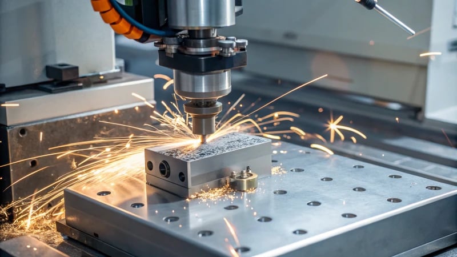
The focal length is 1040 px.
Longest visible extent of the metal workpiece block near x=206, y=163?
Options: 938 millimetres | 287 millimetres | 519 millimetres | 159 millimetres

159 millimetres

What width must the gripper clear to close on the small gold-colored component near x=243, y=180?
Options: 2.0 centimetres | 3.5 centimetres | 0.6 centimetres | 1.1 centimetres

3.5 centimetres

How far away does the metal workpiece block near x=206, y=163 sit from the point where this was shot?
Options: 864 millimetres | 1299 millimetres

1299 millimetres

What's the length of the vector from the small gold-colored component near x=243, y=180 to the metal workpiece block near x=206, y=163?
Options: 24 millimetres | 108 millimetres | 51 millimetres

51 millimetres

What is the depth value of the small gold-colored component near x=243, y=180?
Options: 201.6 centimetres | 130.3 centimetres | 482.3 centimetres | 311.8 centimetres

130.3 centimetres

